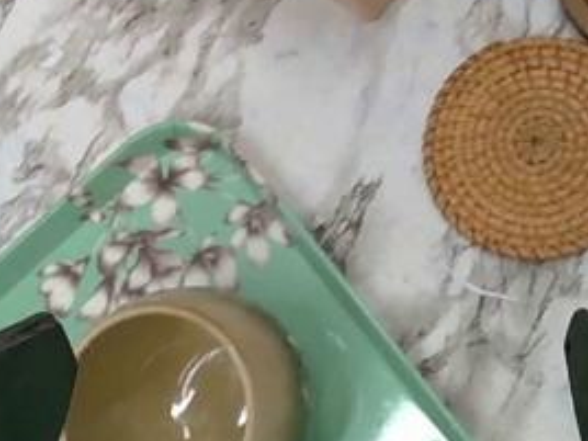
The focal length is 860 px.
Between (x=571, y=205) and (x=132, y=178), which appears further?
(x=132, y=178)

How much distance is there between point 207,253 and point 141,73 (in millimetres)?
108

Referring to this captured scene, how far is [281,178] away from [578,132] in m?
0.147

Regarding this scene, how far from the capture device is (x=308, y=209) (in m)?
0.431

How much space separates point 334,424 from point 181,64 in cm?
20.5

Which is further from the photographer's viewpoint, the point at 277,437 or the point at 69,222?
the point at 69,222

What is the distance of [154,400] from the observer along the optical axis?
409 millimetres

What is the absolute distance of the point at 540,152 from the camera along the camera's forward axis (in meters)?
0.395

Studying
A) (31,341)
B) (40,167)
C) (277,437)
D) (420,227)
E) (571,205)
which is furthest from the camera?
(40,167)

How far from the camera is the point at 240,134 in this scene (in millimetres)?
448

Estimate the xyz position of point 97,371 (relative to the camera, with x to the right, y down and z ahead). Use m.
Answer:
(-0.081, 0.063, 0.365)

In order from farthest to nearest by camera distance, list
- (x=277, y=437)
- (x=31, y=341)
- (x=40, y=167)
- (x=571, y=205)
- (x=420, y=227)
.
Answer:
(x=40, y=167) → (x=420, y=227) → (x=571, y=205) → (x=277, y=437) → (x=31, y=341)

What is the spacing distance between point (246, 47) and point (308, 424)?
0.195 metres

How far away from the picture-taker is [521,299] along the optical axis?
0.393 meters

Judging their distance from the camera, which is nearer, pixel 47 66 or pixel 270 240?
pixel 270 240

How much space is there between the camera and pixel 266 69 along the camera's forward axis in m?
0.449

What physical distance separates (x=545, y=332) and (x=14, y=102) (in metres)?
0.314

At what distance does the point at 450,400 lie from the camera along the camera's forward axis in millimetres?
397

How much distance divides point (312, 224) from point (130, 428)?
0.129 m

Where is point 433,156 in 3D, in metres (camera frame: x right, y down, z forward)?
(0.067, -0.031, 0.411)

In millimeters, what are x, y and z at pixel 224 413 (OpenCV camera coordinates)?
(-33, 93, 416)

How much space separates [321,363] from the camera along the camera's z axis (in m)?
0.413

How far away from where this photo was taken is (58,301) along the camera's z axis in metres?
0.461
